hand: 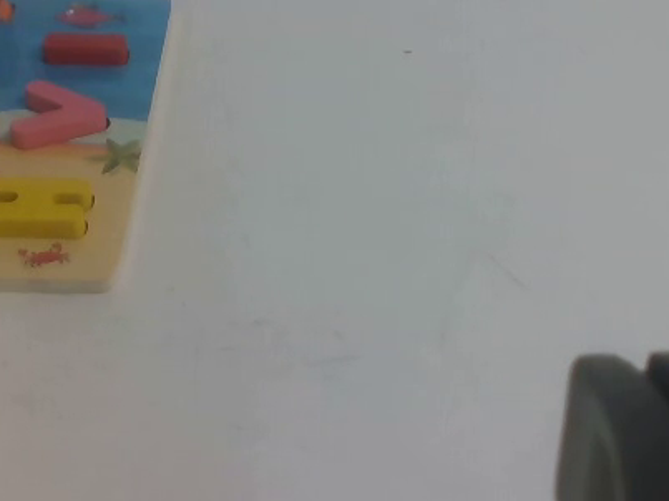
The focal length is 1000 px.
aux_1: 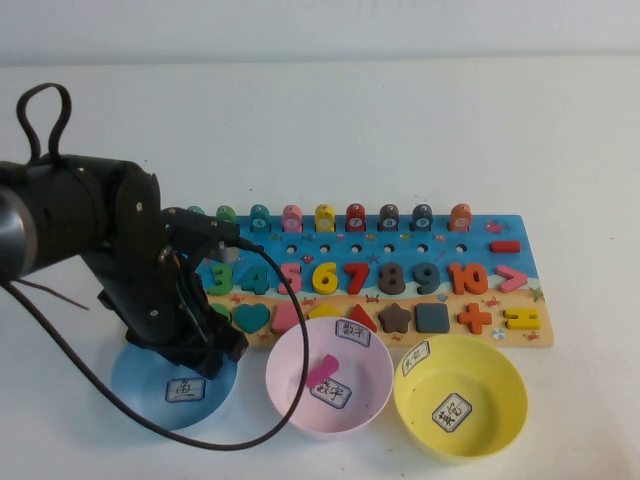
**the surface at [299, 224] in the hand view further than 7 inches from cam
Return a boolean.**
true

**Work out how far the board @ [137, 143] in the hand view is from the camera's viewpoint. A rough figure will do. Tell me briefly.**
15 inches, roughly.

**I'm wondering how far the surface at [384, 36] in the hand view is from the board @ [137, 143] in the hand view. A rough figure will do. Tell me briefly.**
Around 5 inches.

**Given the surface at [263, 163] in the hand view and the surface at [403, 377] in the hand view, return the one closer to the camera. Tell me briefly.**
Going with the surface at [403, 377] in the hand view.

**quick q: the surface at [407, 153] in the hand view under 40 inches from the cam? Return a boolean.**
true

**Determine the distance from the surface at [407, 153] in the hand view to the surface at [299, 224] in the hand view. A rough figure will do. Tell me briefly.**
Around 2 inches, point to point.

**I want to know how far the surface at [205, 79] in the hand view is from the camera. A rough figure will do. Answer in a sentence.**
I'd estimate 16 inches.

